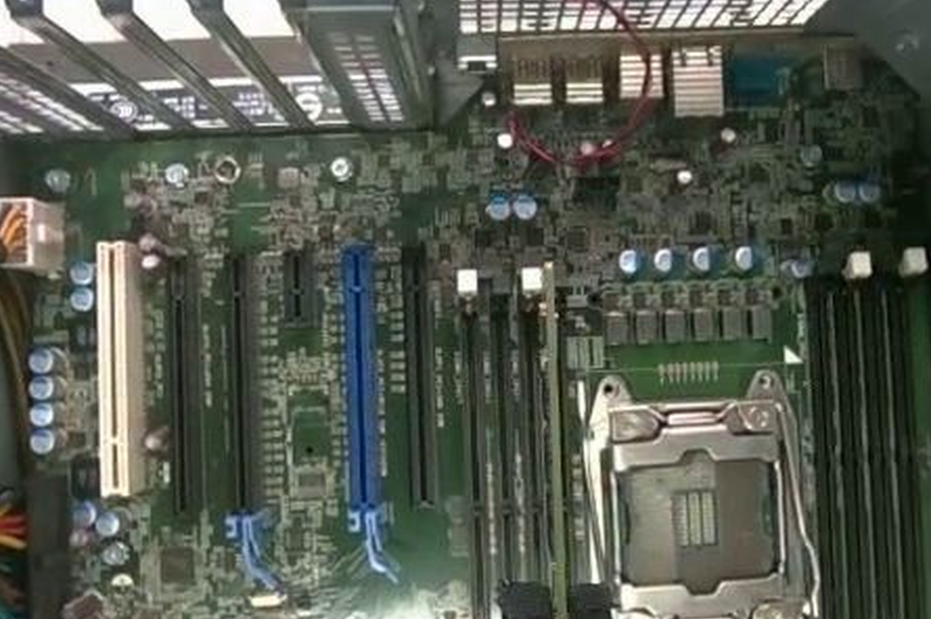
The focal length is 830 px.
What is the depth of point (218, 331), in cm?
29.0
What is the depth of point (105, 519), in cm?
27.7
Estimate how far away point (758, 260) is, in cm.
29.7
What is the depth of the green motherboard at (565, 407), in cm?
29.4
